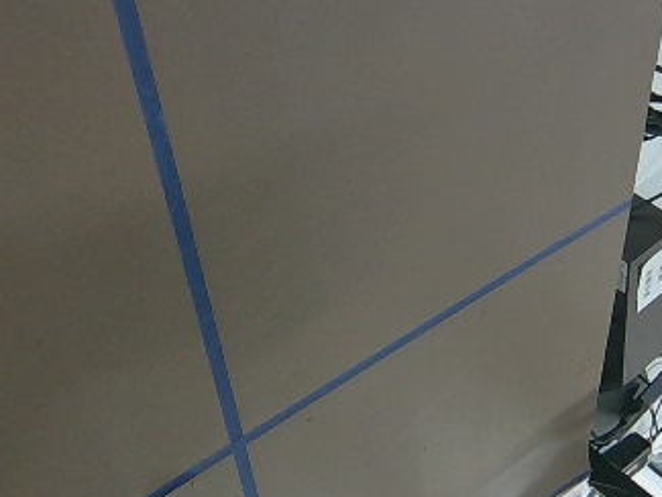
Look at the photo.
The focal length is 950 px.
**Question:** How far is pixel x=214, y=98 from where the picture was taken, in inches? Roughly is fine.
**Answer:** 19 inches or so.

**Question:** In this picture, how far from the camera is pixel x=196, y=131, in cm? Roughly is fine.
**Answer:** I'd estimate 48 centimeters.

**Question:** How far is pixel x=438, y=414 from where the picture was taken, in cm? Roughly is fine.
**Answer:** 80 centimeters, roughly.

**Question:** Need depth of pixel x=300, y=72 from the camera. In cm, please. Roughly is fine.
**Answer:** That's 51 centimeters.

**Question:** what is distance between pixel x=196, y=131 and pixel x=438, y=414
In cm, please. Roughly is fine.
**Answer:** 41 centimeters or so.

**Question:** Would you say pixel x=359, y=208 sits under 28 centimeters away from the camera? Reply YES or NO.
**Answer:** NO

